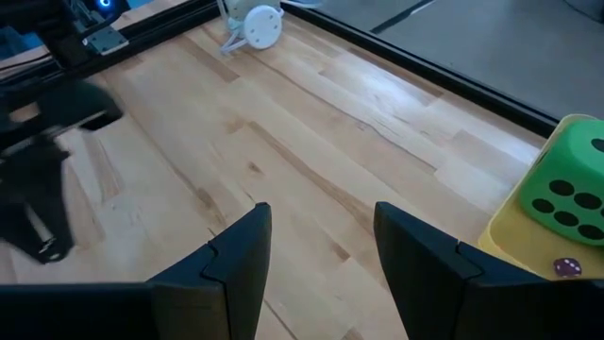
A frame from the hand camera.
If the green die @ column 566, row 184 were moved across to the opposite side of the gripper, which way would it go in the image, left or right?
left
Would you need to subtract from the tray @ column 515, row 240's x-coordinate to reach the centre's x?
yes
